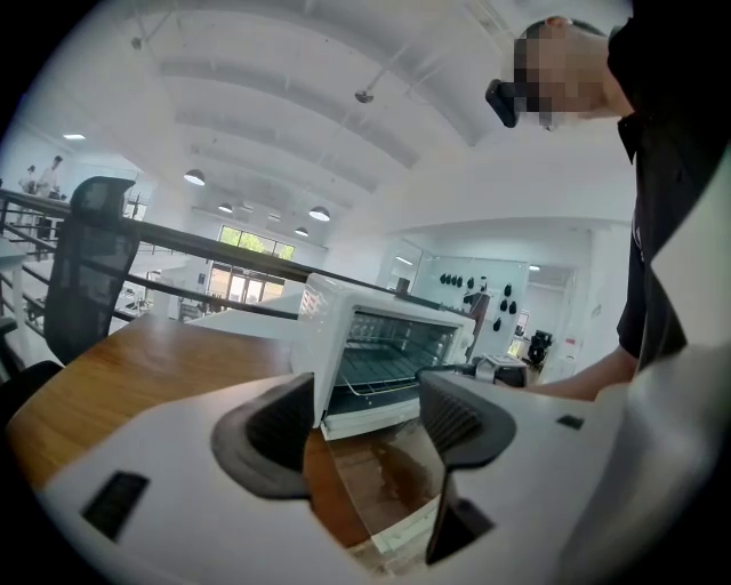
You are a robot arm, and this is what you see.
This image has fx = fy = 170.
Pixel column 404, row 217 has a depth from the camera of 3.1 meters.
Taking depth into account, pixel column 393, row 347 and pixel column 482, row 357 are 0.4 meters apart.
Pixel column 393, row 347 appears at a camera distance of 0.6 meters.
Taking depth into account, pixel column 404, row 217 and pixel column 396, row 391 are 3.2 meters apart.
Straight-line distance, pixel column 463, row 271 to pixel column 375, row 138: 3.5 meters.
Between pixel column 396, row 391 and pixel column 482, row 357, the greater distance from the camera belongs to pixel column 396, row 391.
